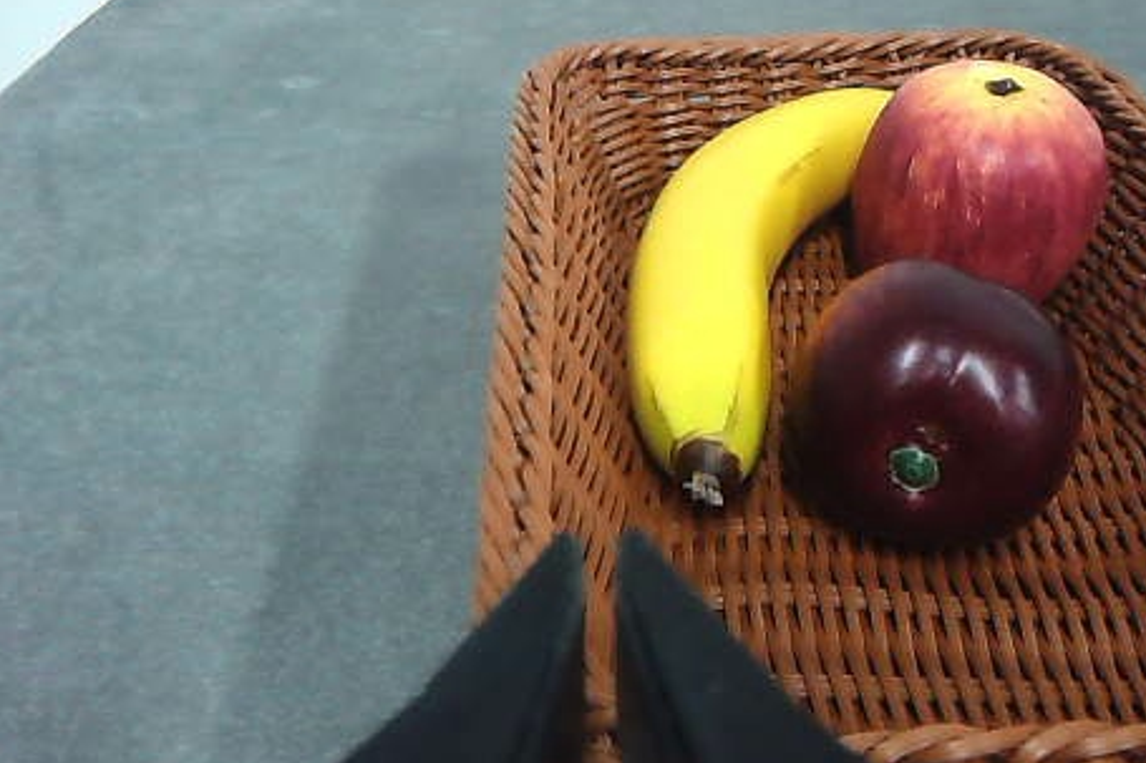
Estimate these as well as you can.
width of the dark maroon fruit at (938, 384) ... 6.0 cm.
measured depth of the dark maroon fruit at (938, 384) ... 24.1 cm.
